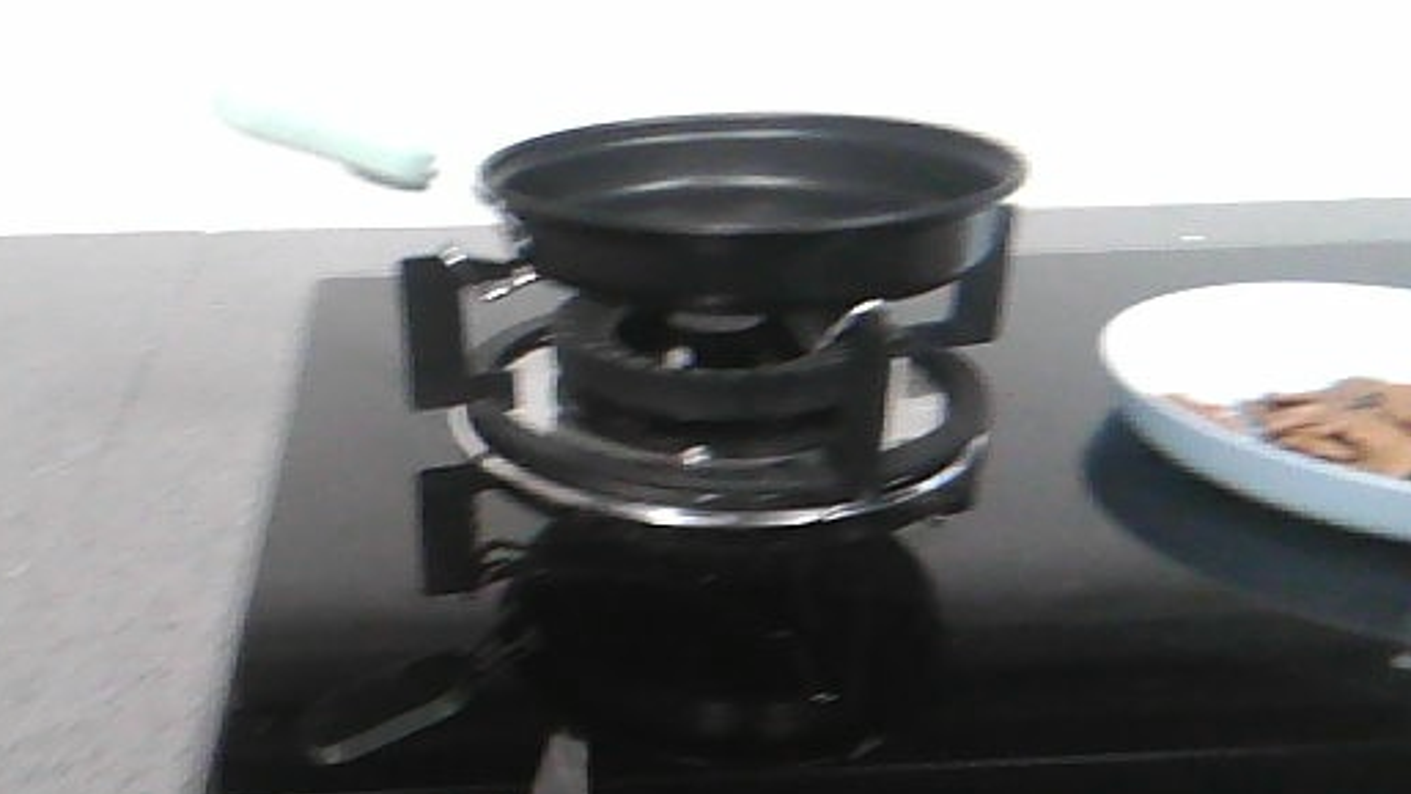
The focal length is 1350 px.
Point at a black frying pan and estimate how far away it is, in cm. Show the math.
Pixel: (879, 229)
Endpoints: (506, 211), (995, 211)
Size in the image = 995 − 506 = 489 px
True size ≈ 13.4 cm
Distance = focal length × true size / size in the image = 1350 × 13.4 / 489 = 37.0 cm
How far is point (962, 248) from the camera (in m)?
0.38
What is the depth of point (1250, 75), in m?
0.70
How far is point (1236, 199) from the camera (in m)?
0.73
